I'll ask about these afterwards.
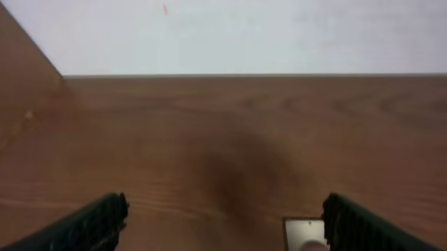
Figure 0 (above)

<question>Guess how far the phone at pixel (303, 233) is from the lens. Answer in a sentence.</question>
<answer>Its depth is about 33.9 cm.</answer>
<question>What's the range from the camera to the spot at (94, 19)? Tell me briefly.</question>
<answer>Looks like 49.1 cm.</answer>
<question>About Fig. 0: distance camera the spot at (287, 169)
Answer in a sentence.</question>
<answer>That's 40.6 cm.</answer>
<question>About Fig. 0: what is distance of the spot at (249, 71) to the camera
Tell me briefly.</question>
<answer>56.4 cm or so.</answer>
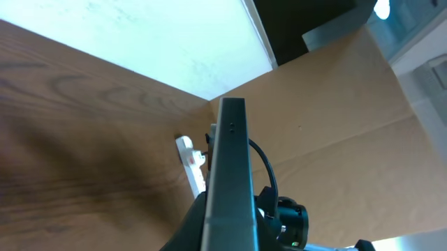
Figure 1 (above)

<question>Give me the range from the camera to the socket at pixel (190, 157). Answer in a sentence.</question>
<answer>The depth is 69.4 cm.</answer>
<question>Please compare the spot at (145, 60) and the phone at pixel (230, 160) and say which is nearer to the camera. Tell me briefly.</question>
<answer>The phone at pixel (230, 160), it seems.</answer>
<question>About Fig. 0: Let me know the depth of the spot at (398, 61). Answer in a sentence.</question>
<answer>It's about 50.5 cm away.</answer>
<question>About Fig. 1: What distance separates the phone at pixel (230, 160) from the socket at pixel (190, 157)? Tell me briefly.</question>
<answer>About 62.3 cm, straight-line.</answer>
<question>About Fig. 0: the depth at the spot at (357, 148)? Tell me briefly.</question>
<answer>Around 42.0 cm.</answer>
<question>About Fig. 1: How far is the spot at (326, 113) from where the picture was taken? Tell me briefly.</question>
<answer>Roughly 96.4 cm from the viewpoint.</answer>
